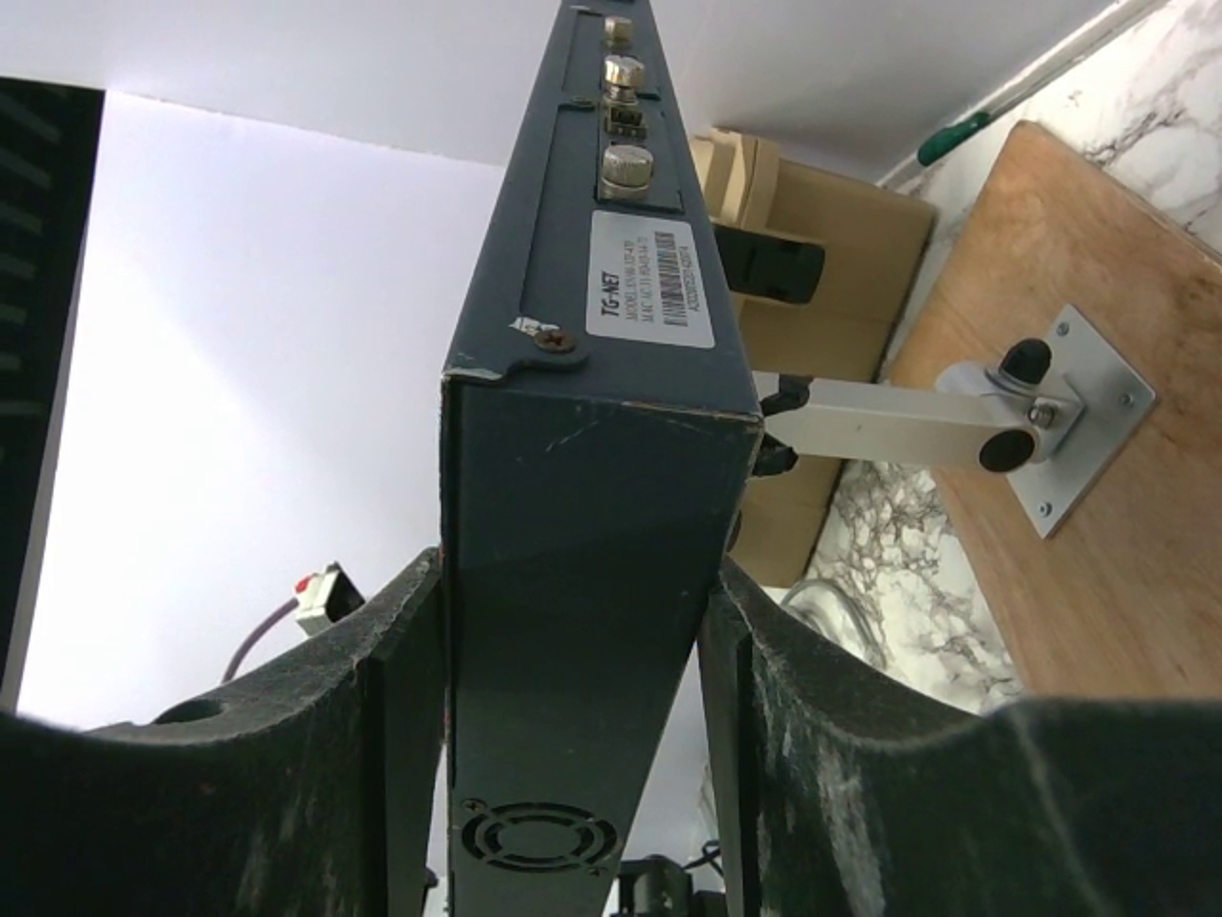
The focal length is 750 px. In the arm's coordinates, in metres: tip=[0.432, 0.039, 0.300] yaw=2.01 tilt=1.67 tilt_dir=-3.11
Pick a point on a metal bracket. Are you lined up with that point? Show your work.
Metal bracket: pixel (1117, 400)
Spot straight below the gripper: right of the picture
Error right in the picture ≈ 0.009 m (as if seen from straight overhead; perspective puts the point's pixel left of the landing spot)
Error up in the picture ≈ 0.233 m
Picture right, in the arm's axes = (cos(yaw), sin(yaw)) = (cos(2.01), sin(2.01)) = (-0.425, 0.905)
Picture up, in the arm's axes = (-sin(yaw), cos(yaw)) = (-0.905, -0.425)
Move = error right · picture right + error up · picture up = 0.009 · (-0.425, 0.905) + 0.233 · (-0.905, -0.425) = (-0.215, -0.091) m
Target = tip + move = (0.432, 0.039) + (-0.215, -0.091) = (0.217, -0.052) m
Distance to move = √((-0.215)² + (-0.091)²) = 0.233 m
Lined up (within 0.02 m)? 0.233 ≥ 0.02, so no
